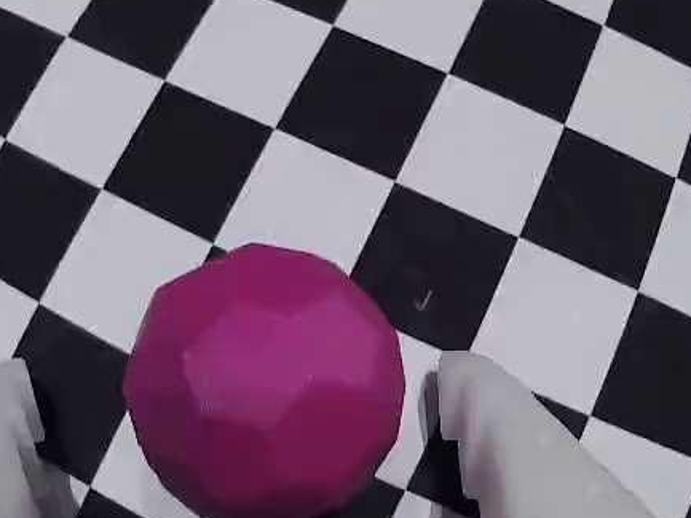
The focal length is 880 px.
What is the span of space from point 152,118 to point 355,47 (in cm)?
3.4

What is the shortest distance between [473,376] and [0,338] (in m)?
0.071

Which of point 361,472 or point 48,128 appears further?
point 48,128

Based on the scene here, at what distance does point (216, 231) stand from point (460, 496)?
5.2 centimetres

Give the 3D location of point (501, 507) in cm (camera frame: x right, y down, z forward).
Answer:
(1.6, 2.6, 8.7)

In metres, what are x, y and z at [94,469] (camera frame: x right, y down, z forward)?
(-0.036, 0.031, 0.118)

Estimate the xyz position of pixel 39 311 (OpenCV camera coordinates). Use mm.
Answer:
(-46, 8, 125)

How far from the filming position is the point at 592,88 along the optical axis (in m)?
0.134

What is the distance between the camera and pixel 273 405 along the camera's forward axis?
0.298 feet

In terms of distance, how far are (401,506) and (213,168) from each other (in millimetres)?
57

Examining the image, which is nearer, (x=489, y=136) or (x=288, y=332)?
(x=288, y=332)

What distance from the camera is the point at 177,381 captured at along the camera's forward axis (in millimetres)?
92

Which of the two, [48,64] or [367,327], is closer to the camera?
[367,327]

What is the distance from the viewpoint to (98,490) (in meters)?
0.118

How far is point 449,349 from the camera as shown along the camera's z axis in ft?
0.404

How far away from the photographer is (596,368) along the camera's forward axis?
0.400ft

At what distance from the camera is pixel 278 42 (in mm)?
137

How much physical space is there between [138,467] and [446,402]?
1.76 inches

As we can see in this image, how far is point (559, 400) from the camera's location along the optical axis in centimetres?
12.1

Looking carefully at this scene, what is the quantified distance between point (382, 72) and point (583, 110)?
3.2 centimetres

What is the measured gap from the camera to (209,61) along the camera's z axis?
13.6 cm
